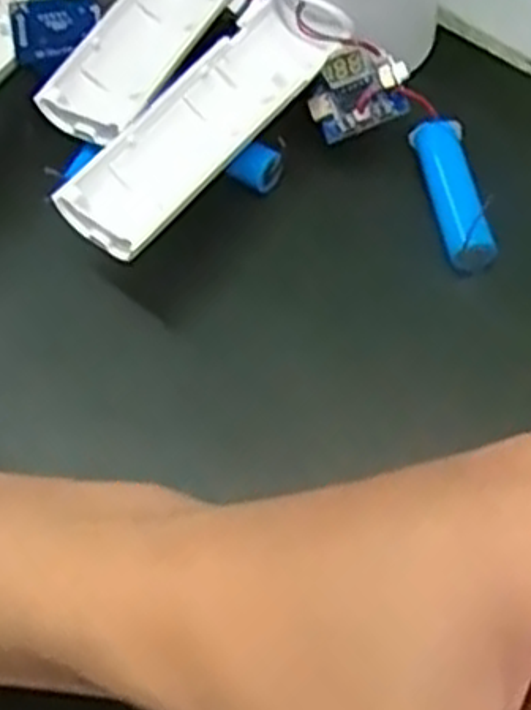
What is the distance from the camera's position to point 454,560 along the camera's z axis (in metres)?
0.19

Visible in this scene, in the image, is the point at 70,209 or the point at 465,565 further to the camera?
the point at 70,209

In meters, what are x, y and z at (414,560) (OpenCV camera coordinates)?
(0.026, 0.035, 0.191)

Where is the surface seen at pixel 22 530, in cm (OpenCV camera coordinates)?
(-4.9, 3.5, 22.4)

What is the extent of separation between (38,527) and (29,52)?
0.19 m

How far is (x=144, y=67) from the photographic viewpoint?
348 millimetres

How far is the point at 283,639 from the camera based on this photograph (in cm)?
20.0

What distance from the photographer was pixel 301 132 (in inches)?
13.57

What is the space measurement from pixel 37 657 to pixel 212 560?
0.124 feet

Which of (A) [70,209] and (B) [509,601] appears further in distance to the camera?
(A) [70,209]

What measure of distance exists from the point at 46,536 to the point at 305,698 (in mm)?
62

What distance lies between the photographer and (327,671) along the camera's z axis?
19.2cm

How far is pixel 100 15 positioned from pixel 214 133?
58 millimetres

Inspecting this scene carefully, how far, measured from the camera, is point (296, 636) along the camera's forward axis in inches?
7.82

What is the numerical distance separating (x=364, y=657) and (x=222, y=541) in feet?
0.13

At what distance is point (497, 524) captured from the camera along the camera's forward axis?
0.614 feet

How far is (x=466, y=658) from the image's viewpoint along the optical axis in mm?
179

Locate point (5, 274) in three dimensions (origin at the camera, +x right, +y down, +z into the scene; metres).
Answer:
(-0.086, -0.027, 0.355)

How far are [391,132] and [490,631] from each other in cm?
20.1

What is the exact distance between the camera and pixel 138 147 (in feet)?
1.09
